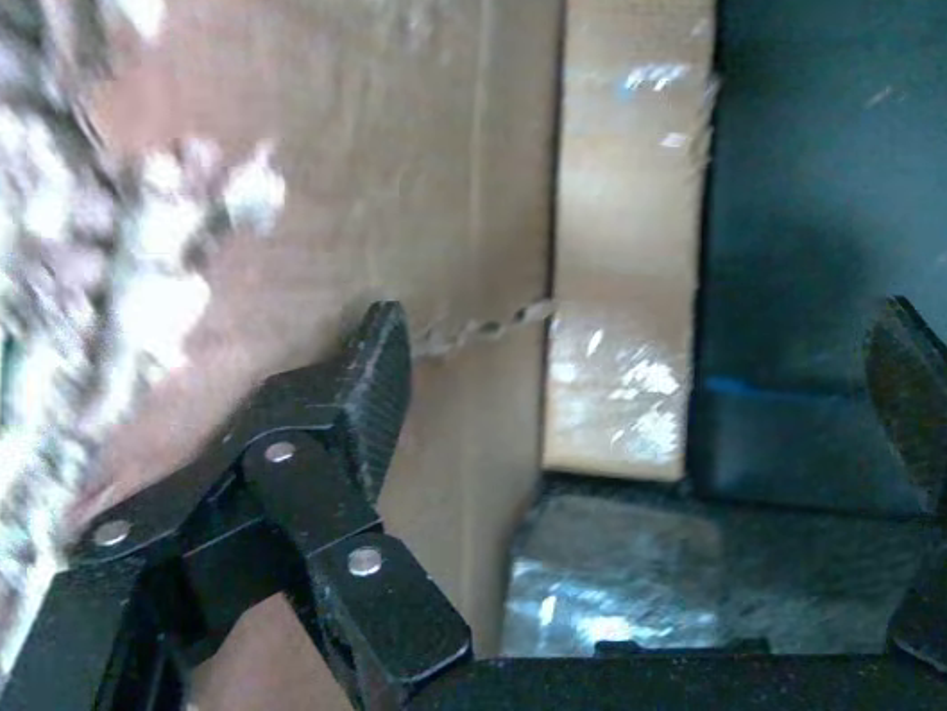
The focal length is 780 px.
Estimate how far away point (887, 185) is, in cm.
30.7
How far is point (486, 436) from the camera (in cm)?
26.0
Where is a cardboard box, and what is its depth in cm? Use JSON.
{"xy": [627, 228], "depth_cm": 29.6}
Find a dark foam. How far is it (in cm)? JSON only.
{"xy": [938, 156], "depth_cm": 30.3}
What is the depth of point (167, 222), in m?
0.12
